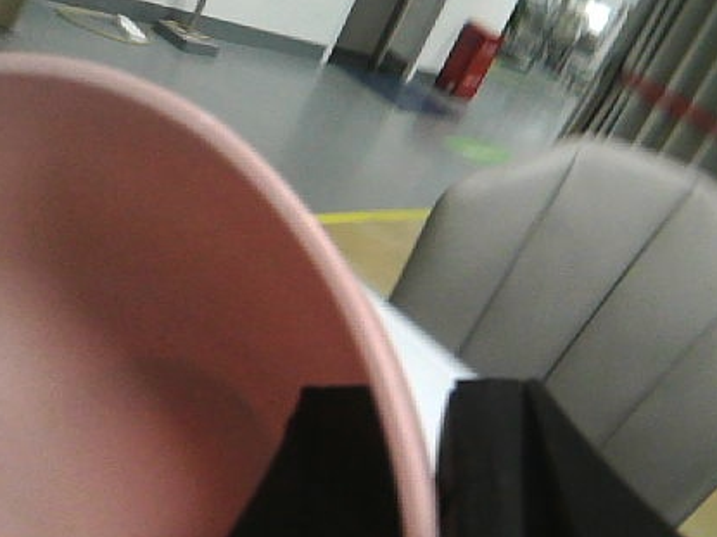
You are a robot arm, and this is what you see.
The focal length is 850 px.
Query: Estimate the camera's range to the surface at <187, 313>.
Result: 14.8 cm
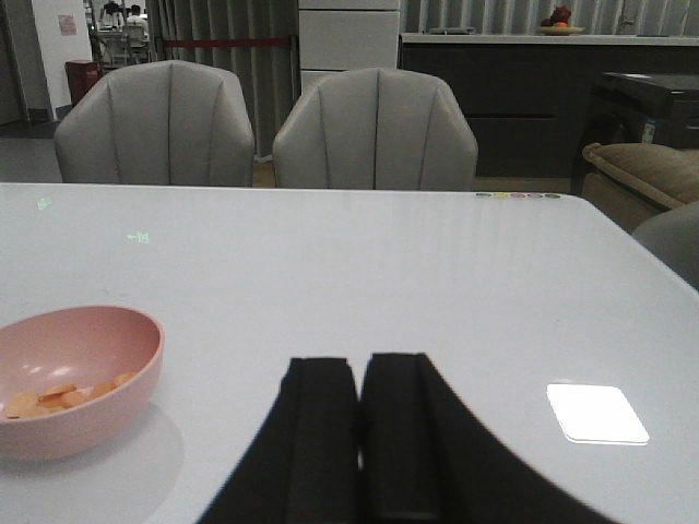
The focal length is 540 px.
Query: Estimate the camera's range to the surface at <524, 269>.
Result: 63.7 cm
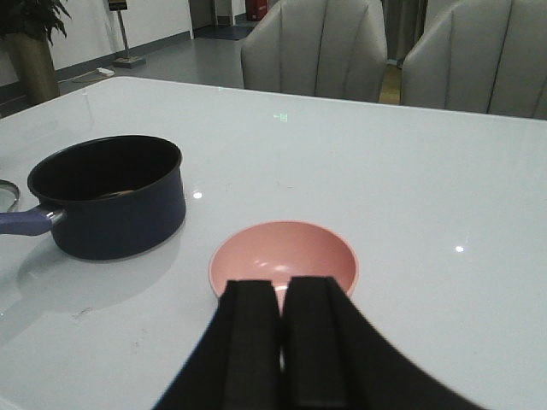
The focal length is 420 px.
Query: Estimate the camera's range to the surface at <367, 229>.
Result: 51.5 cm
